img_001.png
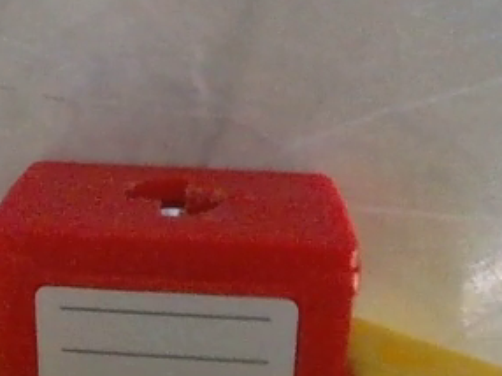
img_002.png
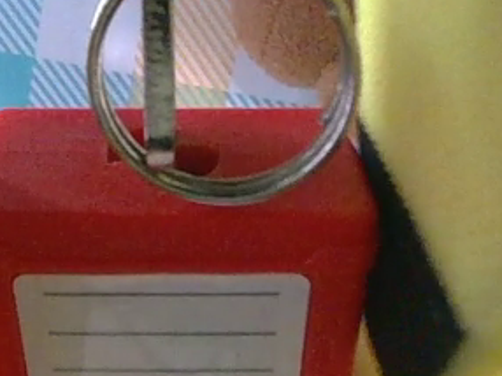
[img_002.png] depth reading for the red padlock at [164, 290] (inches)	2.4
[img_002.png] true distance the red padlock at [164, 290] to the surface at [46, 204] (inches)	0.5
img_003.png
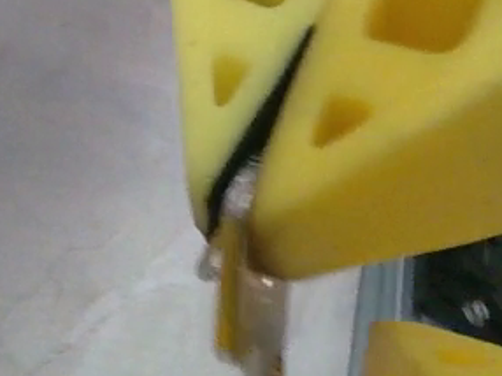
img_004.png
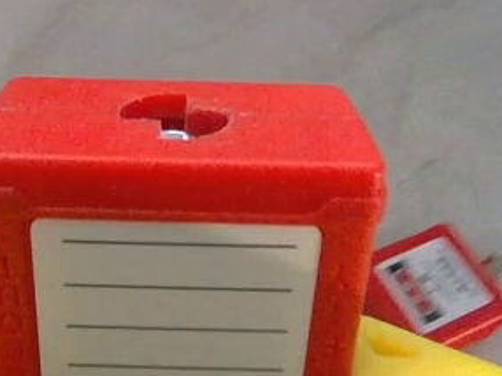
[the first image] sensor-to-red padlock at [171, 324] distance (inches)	2.8
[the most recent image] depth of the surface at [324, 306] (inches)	2.7
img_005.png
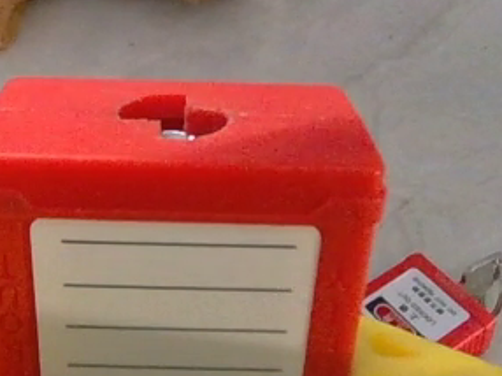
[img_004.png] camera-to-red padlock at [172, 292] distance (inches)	2.6
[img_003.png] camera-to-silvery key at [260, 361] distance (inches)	3.4
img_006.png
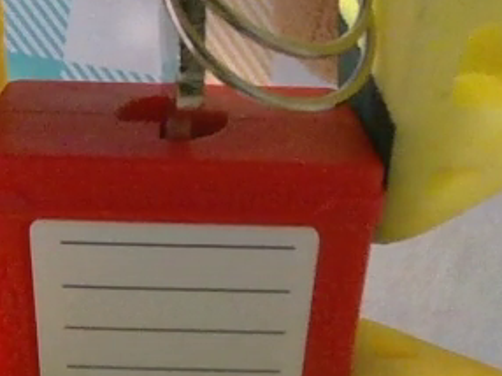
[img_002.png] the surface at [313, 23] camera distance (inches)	18.0
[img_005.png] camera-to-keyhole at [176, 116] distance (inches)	2.9
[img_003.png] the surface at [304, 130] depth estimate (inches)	2.8
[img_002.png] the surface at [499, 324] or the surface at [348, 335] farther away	surface at [348, 335]
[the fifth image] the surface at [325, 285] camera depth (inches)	2.7
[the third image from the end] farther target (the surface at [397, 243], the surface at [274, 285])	surface at [397, 243]
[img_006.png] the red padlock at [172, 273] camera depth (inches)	2.5
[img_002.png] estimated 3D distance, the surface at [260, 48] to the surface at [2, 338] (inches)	17.4
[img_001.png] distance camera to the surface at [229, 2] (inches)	3.1
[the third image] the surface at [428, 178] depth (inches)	2.8
